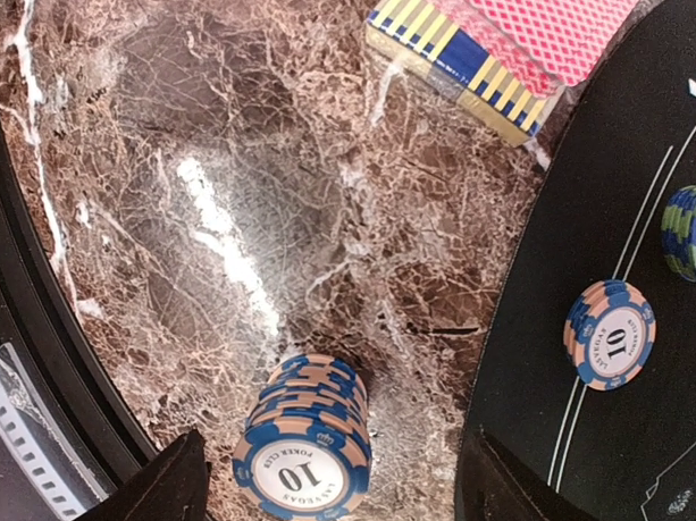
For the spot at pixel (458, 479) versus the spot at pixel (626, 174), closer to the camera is the spot at pixel (626, 174).
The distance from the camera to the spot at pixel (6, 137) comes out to 5.4 in.
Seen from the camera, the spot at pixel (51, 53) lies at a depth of 5.2 in.
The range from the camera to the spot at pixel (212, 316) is 5.6 in.
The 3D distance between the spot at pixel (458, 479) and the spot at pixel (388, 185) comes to 4.9 in.
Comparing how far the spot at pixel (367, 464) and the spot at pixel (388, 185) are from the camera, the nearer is the spot at pixel (367, 464).
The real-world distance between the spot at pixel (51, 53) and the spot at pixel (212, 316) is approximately 6.0 in.
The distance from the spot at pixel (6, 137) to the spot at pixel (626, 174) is 11.2 in.
